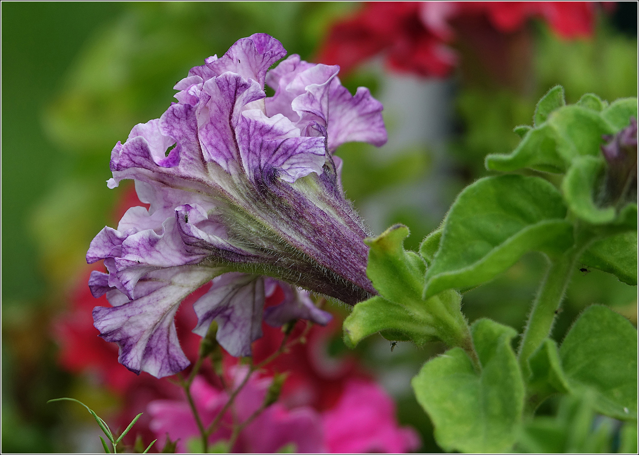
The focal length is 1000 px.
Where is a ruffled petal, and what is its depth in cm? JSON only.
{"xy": [152, 321], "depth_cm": 21.6}
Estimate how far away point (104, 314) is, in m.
0.21
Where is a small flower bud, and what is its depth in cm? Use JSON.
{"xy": [209, 341], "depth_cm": 24.4}
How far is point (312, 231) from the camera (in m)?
0.22
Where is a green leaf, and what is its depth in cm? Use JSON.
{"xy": [497, 230], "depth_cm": 19.4}
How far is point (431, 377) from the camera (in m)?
0.19
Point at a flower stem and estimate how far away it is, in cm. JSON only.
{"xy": [550, 300], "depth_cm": 20.4}
